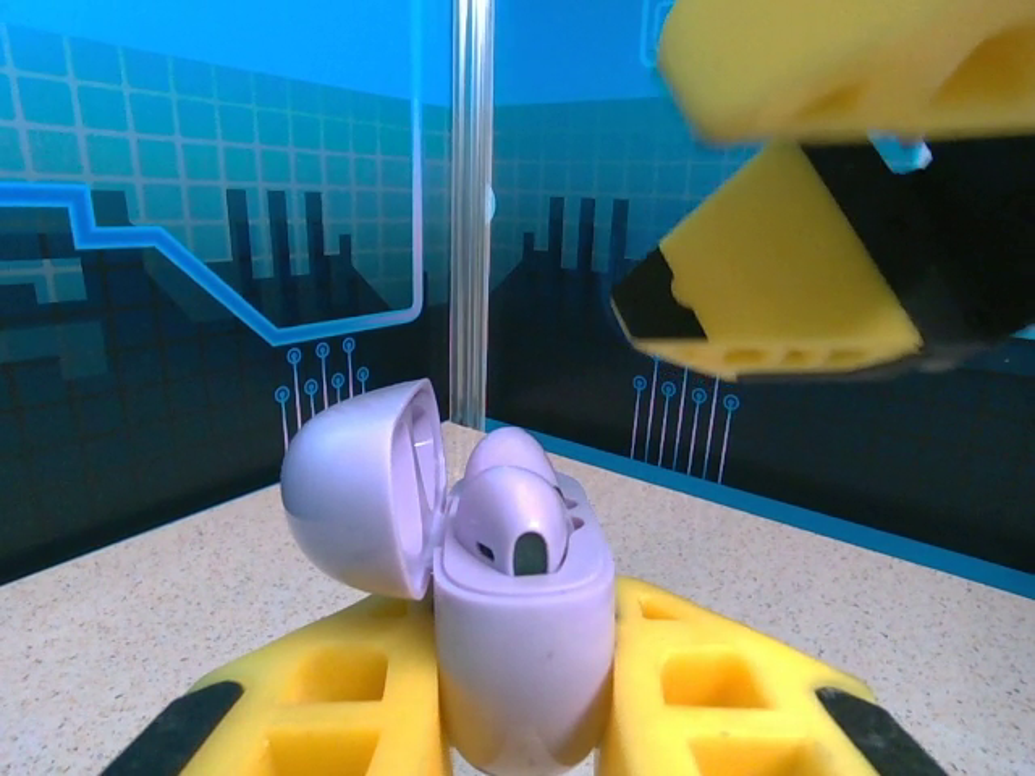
[request] For a two-finger grasp, how wide is the earbud seen at [511, 524]? Give it in inches. Number only.
[reply] 0.5
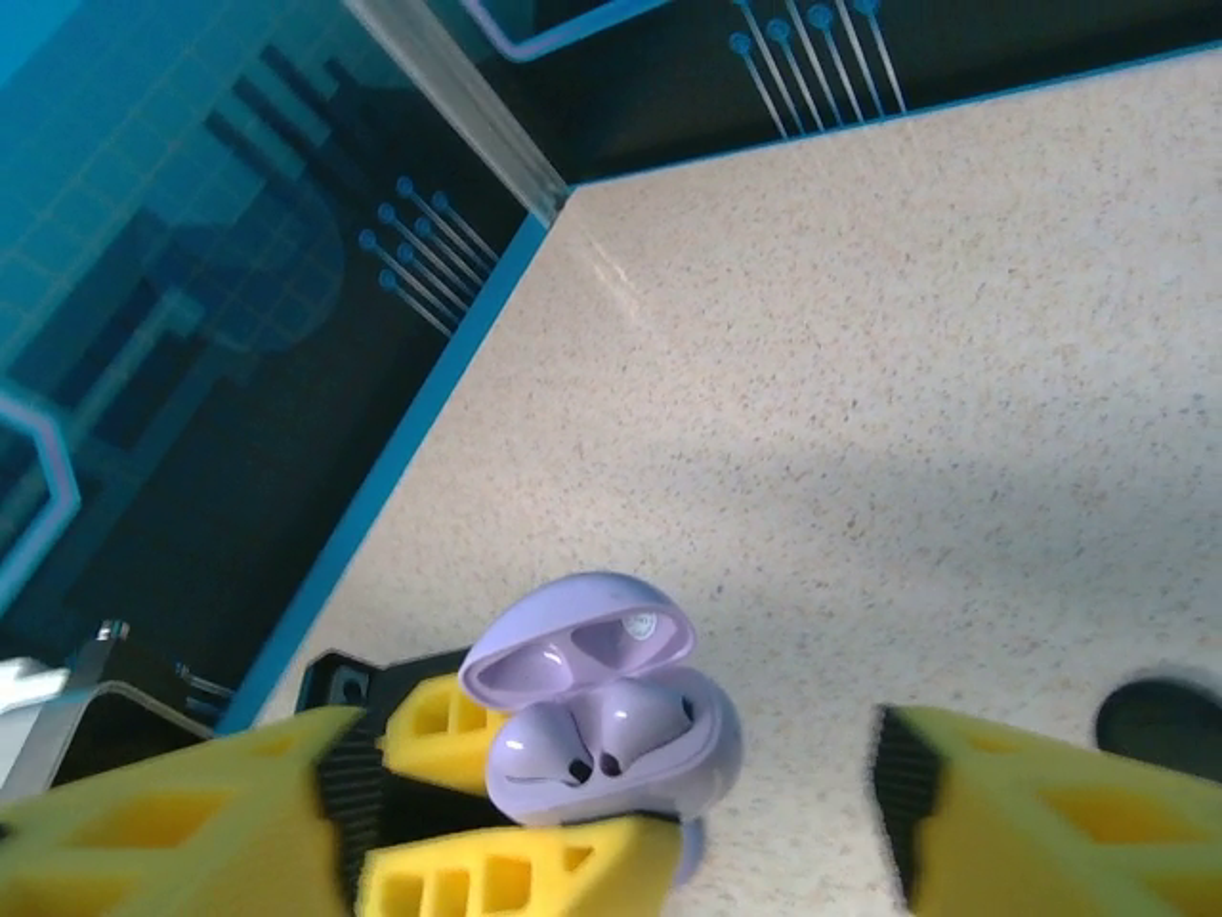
[request] For a two-finger grasp, how wide is the round lavender charging case seen at [617, 730]? Give it in inches. Number only.
[reply] 1.6
